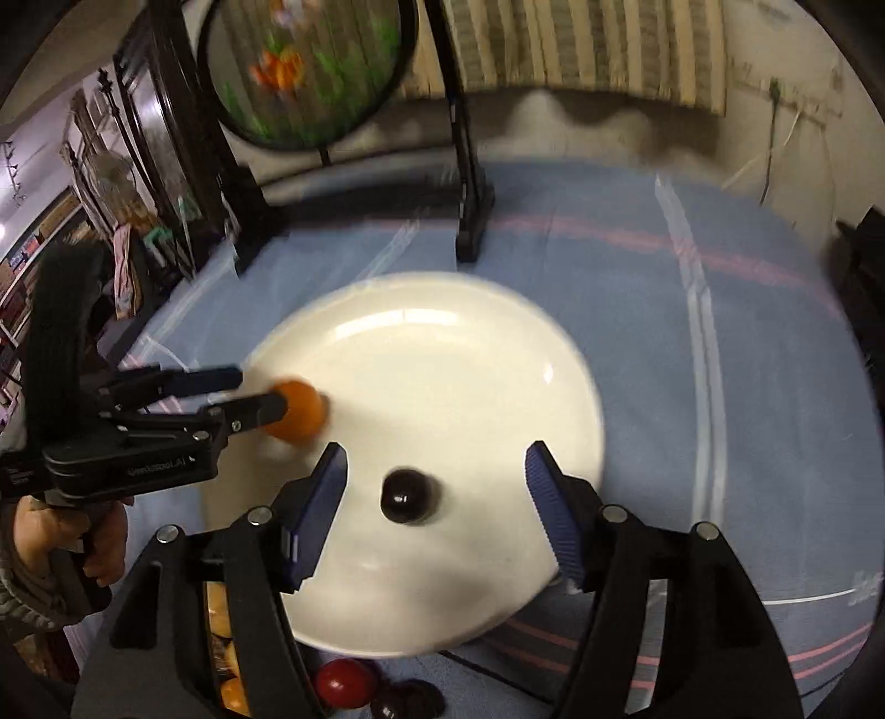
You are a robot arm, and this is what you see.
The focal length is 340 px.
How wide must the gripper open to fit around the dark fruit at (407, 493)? Looks like 2.6cm.
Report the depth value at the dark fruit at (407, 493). About 16.2cm from the camera.
